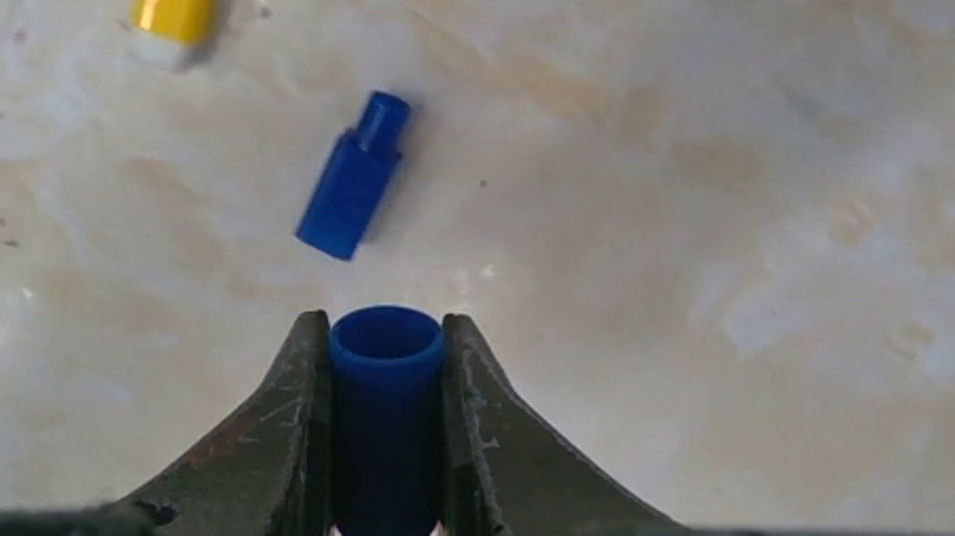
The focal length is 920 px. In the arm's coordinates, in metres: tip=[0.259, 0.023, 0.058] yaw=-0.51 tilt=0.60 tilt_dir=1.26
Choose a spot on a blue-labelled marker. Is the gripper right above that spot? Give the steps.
Blue-labelled marker: pixel (386, 344)
Going straight down, the gripper lands at: (430, 239)
Gap right in the image ≈ 0.001 m
Gap up in the image ≈ 0.008 m, after correcting for the viewing angle (in raw pixels, the point is below the landing spot)
Image right, in the arm's axes = (cos(yaw), sin(yaw)) = (cos(-0.51), sin(-0.51)) = (0.873, -0.488)
Image up, in the arm's axes = (-sin(yaw), cos(yaw)) = (0.488, 0.873)
Move = gap right · image right + gap up · image up = 0.001 · (0.873, -0.488) + 0.008 · (0.488, 0.873) = (0.005, 0.006) m
Goal = tip + move = (0.259, 0.023) + (0.005, 0.006) = (0.264, 0.029) m
Length of the move = √(0.005² + 0.006²) = 0.008 m
Lined up (within 0.02 m)? 0.008 < 0.02, so yes
